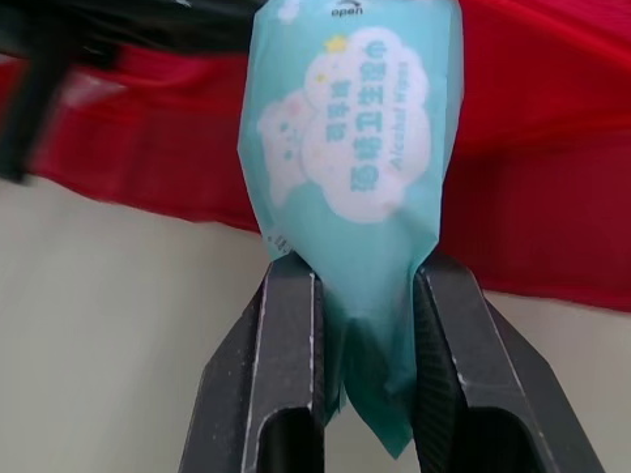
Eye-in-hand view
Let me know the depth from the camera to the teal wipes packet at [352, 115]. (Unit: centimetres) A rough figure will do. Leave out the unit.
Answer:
8
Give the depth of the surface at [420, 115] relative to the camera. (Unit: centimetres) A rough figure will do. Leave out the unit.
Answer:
9
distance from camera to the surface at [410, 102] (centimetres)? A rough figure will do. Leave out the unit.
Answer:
9
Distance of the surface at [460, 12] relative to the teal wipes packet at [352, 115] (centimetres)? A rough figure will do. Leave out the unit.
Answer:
4
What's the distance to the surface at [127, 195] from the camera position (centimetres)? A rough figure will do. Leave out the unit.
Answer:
19
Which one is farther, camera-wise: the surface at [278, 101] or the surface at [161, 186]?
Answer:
surface at [161, 186]
